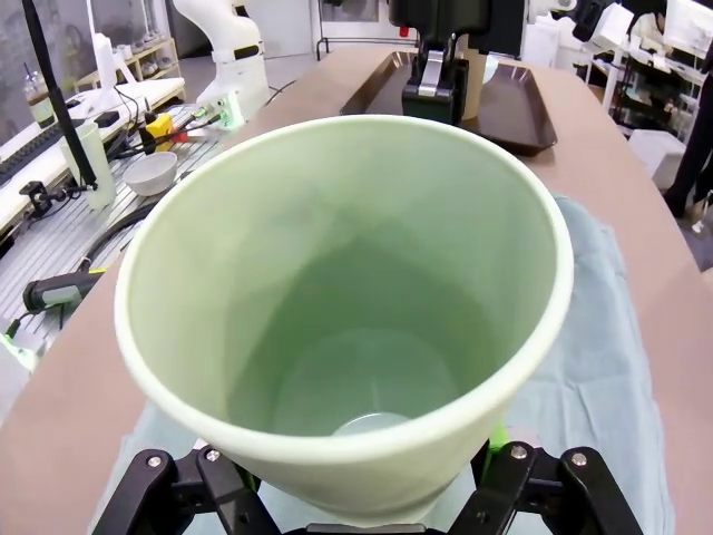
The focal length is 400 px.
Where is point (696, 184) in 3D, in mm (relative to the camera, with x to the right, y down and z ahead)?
(1972, -541, 1740)

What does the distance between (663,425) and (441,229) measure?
246mm

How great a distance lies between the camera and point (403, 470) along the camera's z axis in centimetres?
6.2

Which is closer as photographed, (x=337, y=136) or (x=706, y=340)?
(x=337, y=136)

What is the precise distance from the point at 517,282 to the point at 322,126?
0.226 ft

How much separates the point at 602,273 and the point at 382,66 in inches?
22.17

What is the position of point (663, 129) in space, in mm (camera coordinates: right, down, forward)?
(2176, -1055, 2190)

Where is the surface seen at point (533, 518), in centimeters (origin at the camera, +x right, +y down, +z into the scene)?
(9.3, 13.1, 17.8)

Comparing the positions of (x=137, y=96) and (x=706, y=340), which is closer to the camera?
(x=706, y=340)

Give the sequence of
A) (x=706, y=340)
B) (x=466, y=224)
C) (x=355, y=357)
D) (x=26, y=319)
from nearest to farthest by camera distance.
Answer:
(x=466, y=224) → (x=355, y=357) → (x=706, y=340) → (x=26, y=319)

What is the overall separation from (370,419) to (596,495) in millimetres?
107

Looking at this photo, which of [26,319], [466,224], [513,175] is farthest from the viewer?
[26,319]

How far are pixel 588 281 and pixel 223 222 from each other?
11.29 inches

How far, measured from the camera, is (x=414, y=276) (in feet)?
0.44

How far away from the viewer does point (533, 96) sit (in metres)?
0.60

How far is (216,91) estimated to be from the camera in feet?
2.67

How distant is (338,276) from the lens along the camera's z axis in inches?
5.51

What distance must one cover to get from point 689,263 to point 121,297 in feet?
1.56

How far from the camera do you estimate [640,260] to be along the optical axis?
33.5 centimetres

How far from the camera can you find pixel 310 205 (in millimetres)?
123

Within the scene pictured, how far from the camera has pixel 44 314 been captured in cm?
48.8

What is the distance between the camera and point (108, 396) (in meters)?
0.25

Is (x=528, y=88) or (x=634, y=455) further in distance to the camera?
(x=528, y=88)
